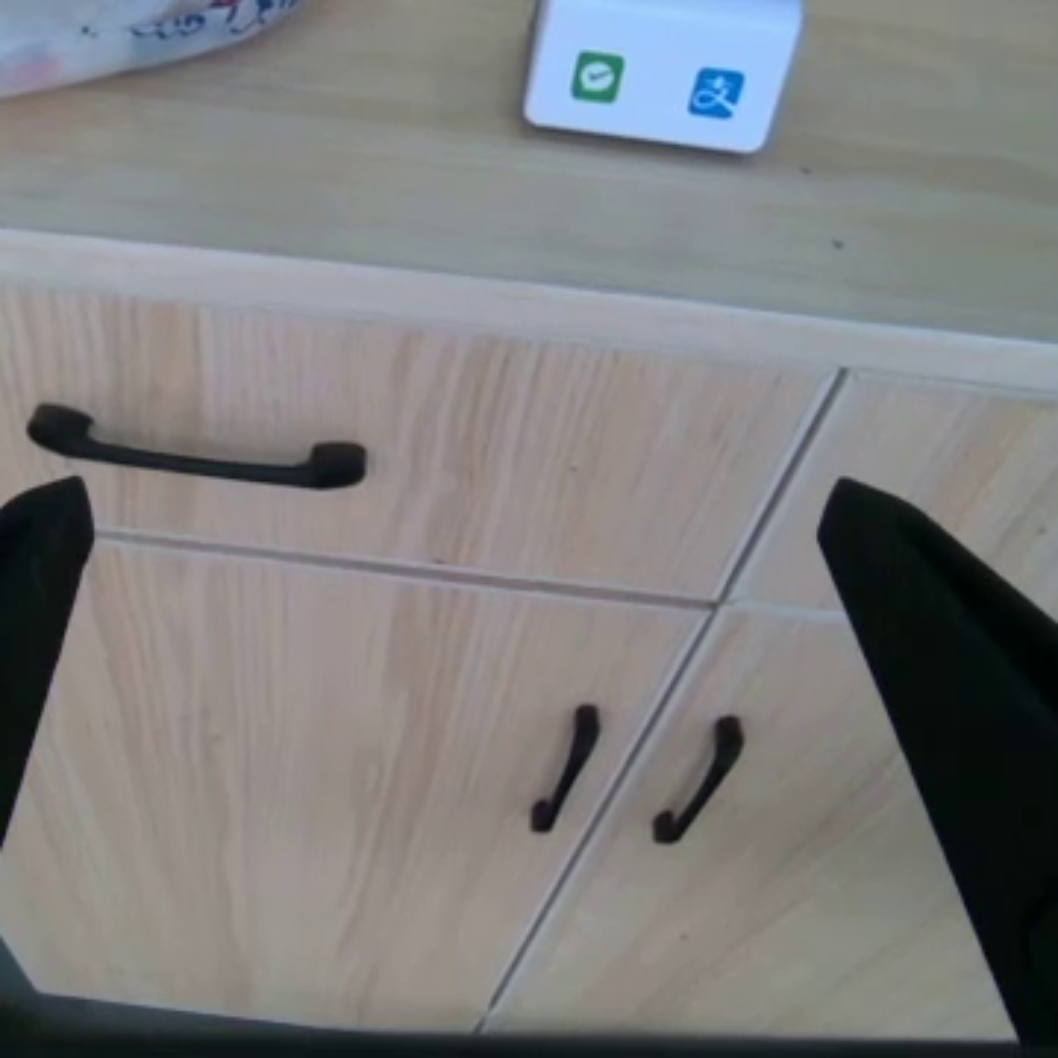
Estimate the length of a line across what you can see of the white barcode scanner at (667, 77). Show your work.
True span ≈ 9.4 cm
Endpoints: (527, 77), (786, 77)
Apparent span = 786 - 527 = 259 px
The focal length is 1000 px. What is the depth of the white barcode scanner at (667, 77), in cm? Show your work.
Depth = focal length * true span / apparent span = 1000 * 9.4 / 259 = 36.3 cm
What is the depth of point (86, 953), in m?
0.875
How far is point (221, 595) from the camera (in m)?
0.449
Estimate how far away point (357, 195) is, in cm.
34.5
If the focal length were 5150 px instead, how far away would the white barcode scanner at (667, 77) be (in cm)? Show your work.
Depth = focal length * true span / apparent span = 5150 * 9.4 / 259 = 186.9 cm
